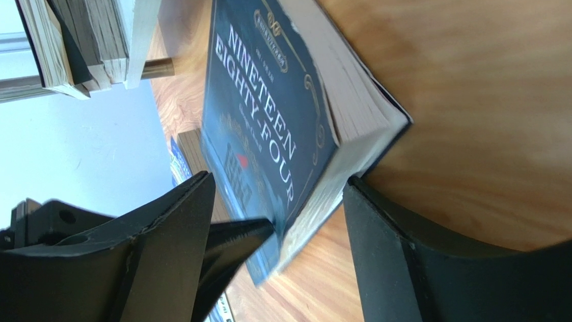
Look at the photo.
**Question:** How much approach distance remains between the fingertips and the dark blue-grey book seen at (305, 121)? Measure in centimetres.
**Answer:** 1.0 centimetres

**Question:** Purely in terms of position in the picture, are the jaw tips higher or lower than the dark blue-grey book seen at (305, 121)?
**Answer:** lower

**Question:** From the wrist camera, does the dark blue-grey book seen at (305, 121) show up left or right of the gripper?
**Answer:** right

